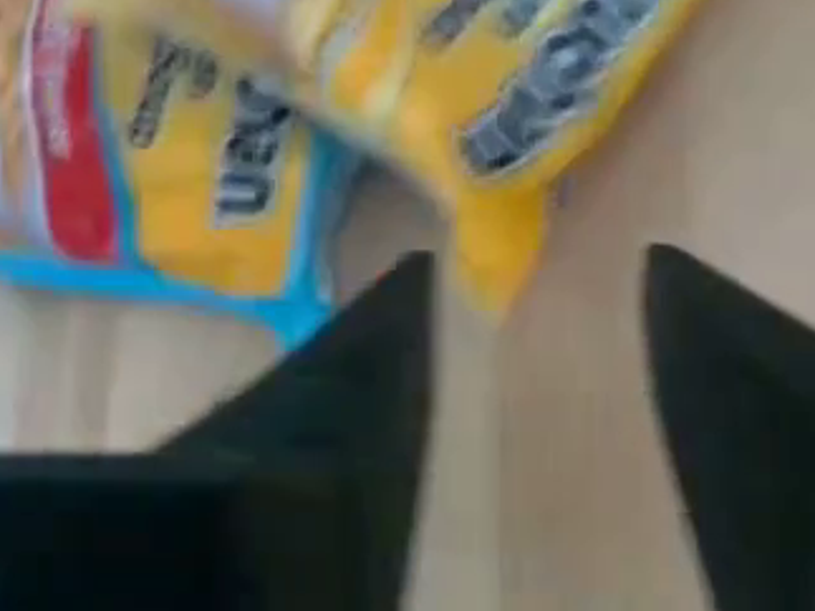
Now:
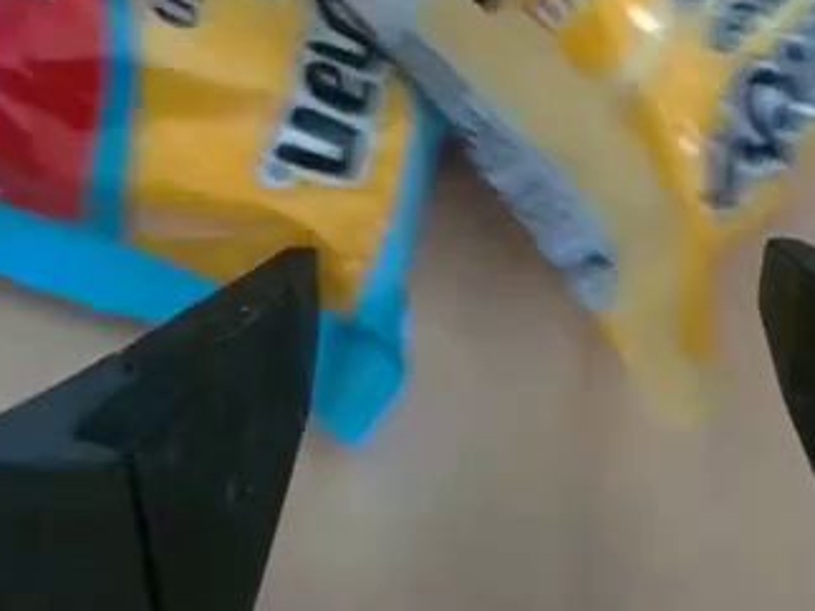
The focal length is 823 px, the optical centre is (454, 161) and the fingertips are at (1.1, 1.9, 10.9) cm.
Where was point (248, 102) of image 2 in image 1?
[193, 181]
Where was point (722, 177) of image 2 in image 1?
[510, 142]
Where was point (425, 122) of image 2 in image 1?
[319, 152]
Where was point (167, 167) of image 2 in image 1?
[157, 231]
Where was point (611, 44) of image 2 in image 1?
[362, 94]
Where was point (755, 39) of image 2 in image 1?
[550, 10]
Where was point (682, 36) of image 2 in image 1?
[468, 41]
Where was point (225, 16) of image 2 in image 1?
[174, 129]
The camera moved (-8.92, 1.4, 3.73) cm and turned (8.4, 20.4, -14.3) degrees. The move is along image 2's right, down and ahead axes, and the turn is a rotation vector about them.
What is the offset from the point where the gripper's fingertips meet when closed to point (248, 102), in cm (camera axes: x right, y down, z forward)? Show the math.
In image 1: (193, 181)
Lens distortion: small
With the camera's turn undone = (193, 181) rotated by (-8.4, -20.4, 14.3) degrees = (-203, 198)
Disparity in x = -203 − 248 = -451 px
Pixels from centre = -203 − 454 = -657 px
Depth = (focal length × move right − pixels from centre × move ahead) ÷ disparity = (823 × (-8.92) − (-657) × 3.73) ÷ (-451) = (-7341.16 − (-2450.61)) ÷ (-451) = -4890.55 ÷ (-451) = 10.8 cm
Right of the camera = (x − centre x) × depth ÷ focal length = (248 − 454) × 10.8 ÷ 823 = -2.7 cm
Down from the camera = (y − centre y) × depth ÷ focal length = (102 − 161) × 10.8 ÷ 823 = -0.8 cm
From the fingertips = (right, down, depth) − fingertips = (-2.7, -0.8, 10.8) − (1.1, 1.9, 10.9) = (-3.8, -2.7, -0.1) cm
Would closing now pinch that exact spot? no
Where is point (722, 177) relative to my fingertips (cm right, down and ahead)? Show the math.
In image 1: (510, 142)
Lens distortion: small
With the camera's turn undone = (510, 142) rotated by (-8.4, -20.4, 14.3) degrees = (199, 242)
Disparity in x = 199 − 722 = -523 px
Pixels from centre = 199 − 454 = -255 px
Depth = (focal length × move right − pixels from centre × move ahead) ÷ disparity = (823 × (-8.92) − (-255) × 3.73) ÷ (-523) = (-7341.16 − (-951.15)) ÷ (-523) = -6390.01 ÷ (-523) = 12.2 cm
Right of the camera = (x − centre x) × depth ÷ focal length = (722 − 454) × 12.2 ÷ 823 = 4.0 cm
Down from the camera = (y − centre y) × depth ÷ focal length = (177 − 161) × 12.2 ÷ 823 = 0.2 cm
From the fingertips = (right, down, depth) − fingertips = (4.0, 0.2, 12.2) − (1.1, 1.9, 10.9) = (2.9, -1.7, 1.3) cm
Would closing now pinch that exact spot? no
